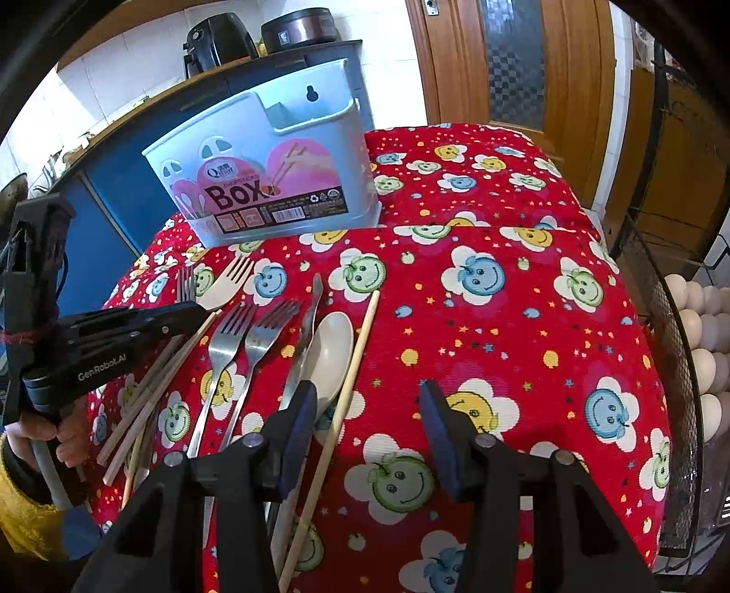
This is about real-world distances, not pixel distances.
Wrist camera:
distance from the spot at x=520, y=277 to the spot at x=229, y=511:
17.9 cm
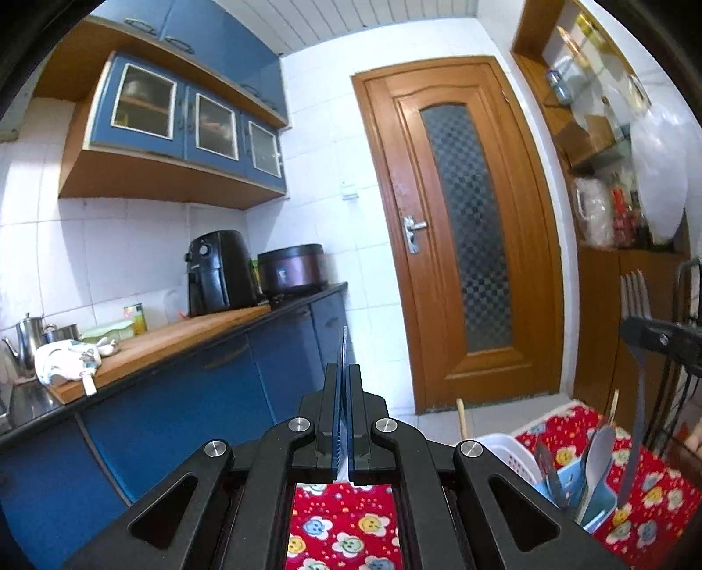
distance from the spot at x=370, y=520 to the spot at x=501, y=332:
121.2 cm
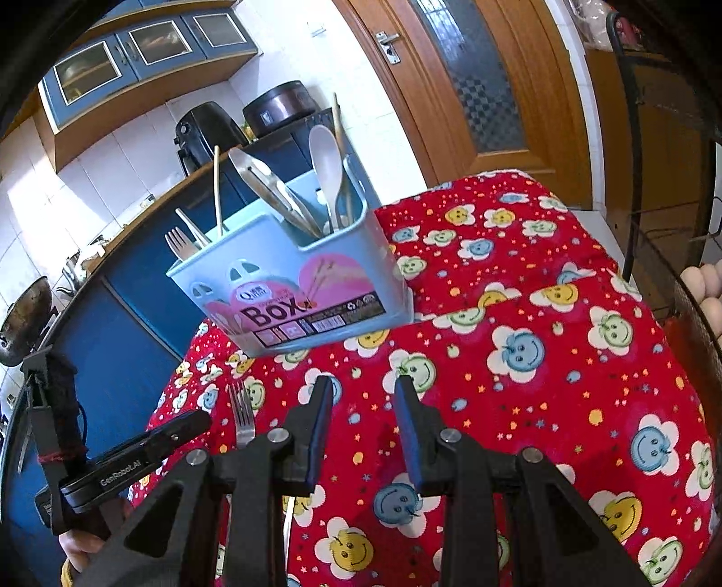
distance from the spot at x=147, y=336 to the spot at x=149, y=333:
0.9 cm
